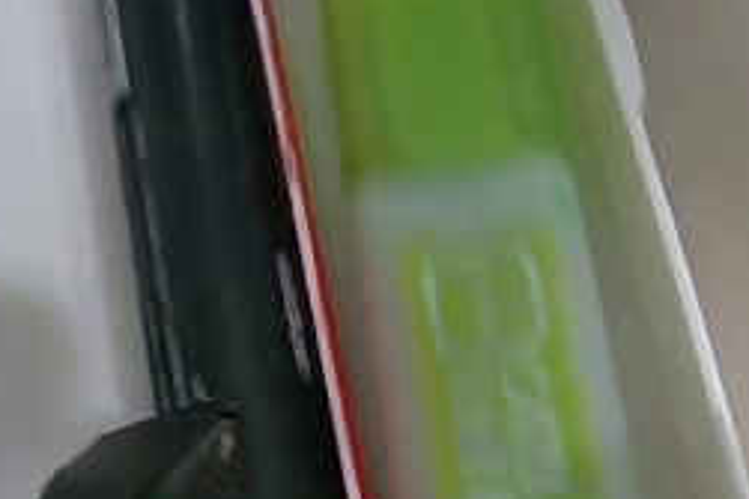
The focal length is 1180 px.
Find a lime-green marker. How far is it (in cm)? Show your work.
Pixel: (484, 372)
Edges: (373, 460), (622, 412)
Apparent size = sqrt((622 - 373)**2 + (460 - 412)**2) = 254 px
Real size ~ 2.5 cm
Distance from the camera = focal length * real size / apparent size = 1180 * 2.5 / 254 = 11.6 cm
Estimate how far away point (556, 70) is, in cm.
13.2
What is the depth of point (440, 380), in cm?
11.7
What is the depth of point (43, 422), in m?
0.141
